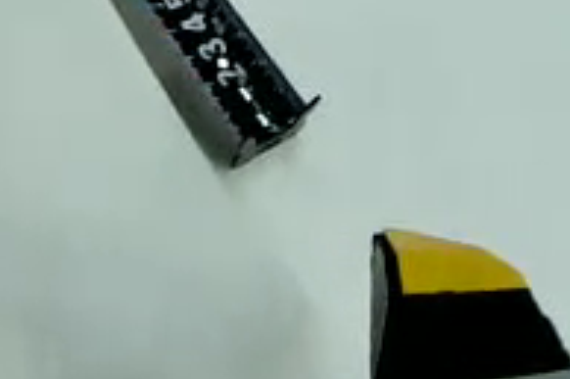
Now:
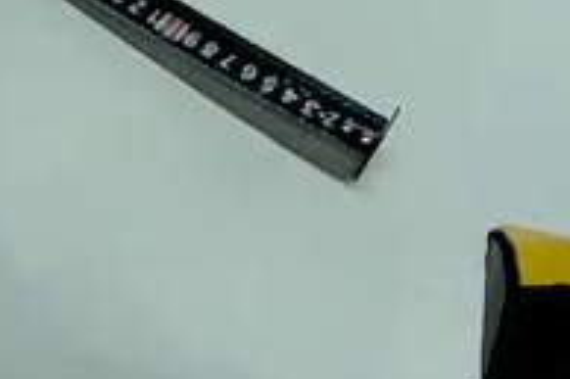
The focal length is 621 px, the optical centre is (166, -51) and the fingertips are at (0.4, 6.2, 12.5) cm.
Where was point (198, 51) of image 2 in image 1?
out of view
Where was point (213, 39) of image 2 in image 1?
out of view
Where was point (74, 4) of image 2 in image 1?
out of view
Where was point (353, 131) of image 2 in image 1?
[251, 103]
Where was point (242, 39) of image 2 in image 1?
out of view
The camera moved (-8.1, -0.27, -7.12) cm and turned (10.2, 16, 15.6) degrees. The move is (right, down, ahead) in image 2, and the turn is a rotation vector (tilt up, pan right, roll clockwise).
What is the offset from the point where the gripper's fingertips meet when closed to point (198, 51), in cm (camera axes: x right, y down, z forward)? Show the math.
Match in image 1: out of view, so can't triangulate
Estimated depth ≈ 26.2 cm
Right of the camera = (x − centre x) × depth / focal length = (198 − 166) × 26.2 / 621 = 1.4 cm
Down from the camera = (y − centre y) × depth / focal length = (51 − (-51)) × 26.2 / 621 = 4.3 cm
Offset = (right, down, depth) − fingertips = (1.4, 4.3, 26.2) − (0.4, 6.2, 12.5) = (1.0, -1.9, 13.7) cm
Between the fingers? no
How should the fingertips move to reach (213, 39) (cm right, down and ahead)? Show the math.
Match in image 1: out of view, so can't triangulate
Estimated depth ≈ 26.5 cm
Right of the camera = (x − centre x) × depth / focal length = (213 − 166) × 26.5 / 621 = 2.0 cm
Down from the camera = (y − centre y) × depth / focal length = (39 − (-51)) × 26.5 / 621 = 3.8 cm
Offset = (right, down, depth) − fingertips = (2.0, 3.8, 26.5) − (0.4, 6.2, 12.5) = (1.6, -2.4, 14.0) cm
Between the fingers? no
